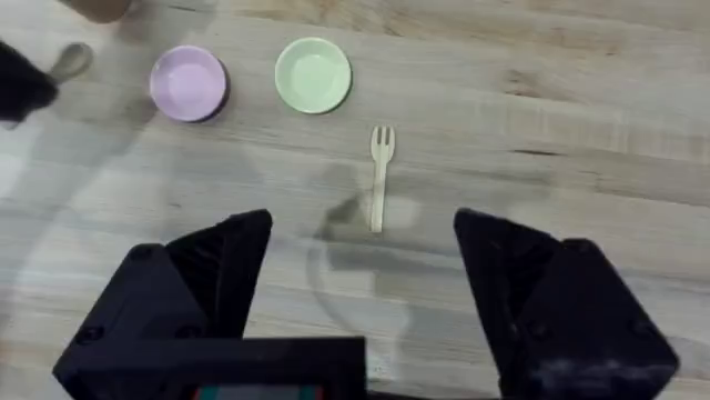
### Ignore everything else; how wide is the pink plate? Answer in a sentence.
From the image, the width of the pink plate is estimated at 8.5 centimeters.

### Estimate, in the real 3D scene, the distance from the wooden fork at (381,176) to the spoon at (72,61). Answer in a sentence.
From the wooden fork to the spoon it is 35.4 centimeters.

